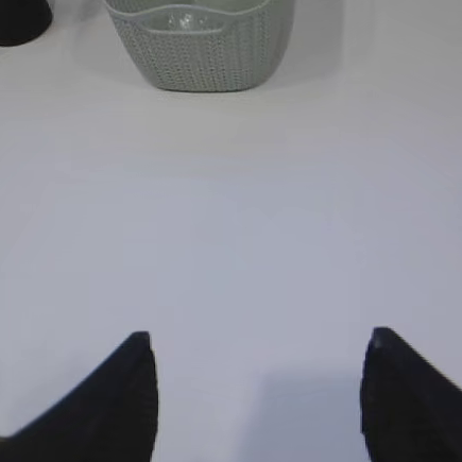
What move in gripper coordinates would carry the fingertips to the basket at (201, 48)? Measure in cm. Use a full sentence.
In the end effector's frame, the offset from the fingertips to the basket at (201, 48) is 4.0cm left, 3.3cm up and 37.4cm forward.
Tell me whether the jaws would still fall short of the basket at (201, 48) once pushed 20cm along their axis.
yes
